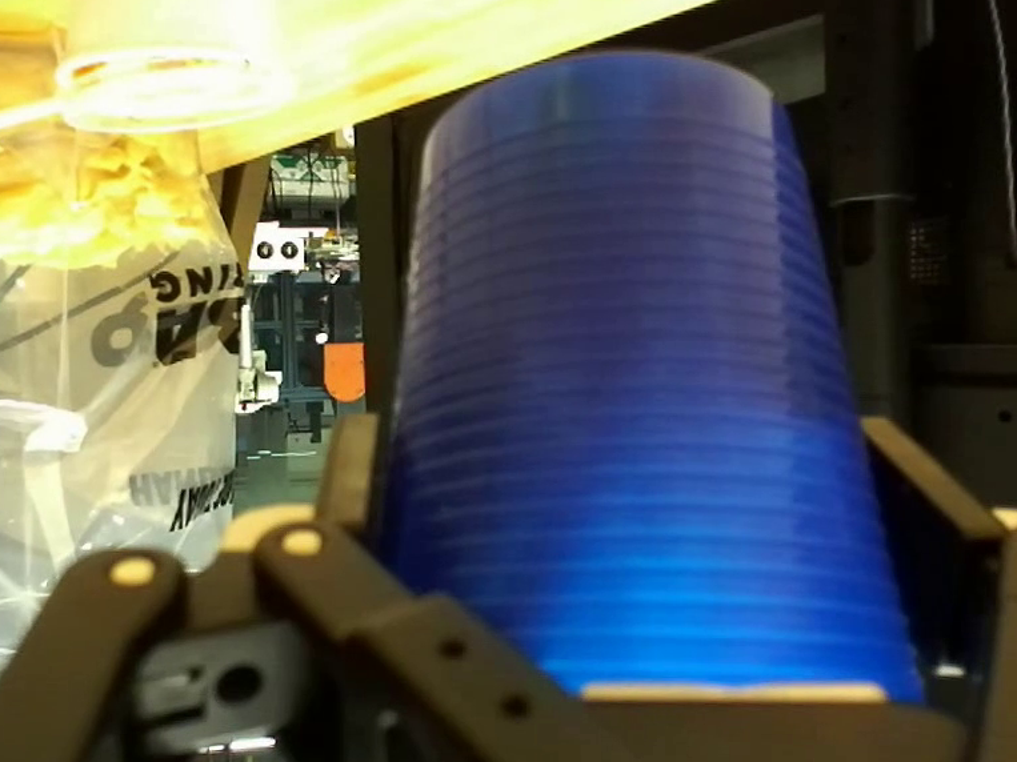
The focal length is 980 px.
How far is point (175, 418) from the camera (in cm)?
60.9
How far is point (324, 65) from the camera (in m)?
0.594
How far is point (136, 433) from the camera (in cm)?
58.3
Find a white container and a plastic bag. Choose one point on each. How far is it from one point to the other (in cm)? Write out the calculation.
White container: at (172, 65), depth: about 37.2 cm
Plastic bag: at (19, 381), depth: about 54.1 cm
Offset across the image: about 18.0 cm
Depth offset = 54.1 - 37.2 = 16.9 cm
Straight-line distance = sqrt(offset across the image^2 + depth offset^2) = sqrt(18.0^2 + 16.9^2) = 24.7 cm
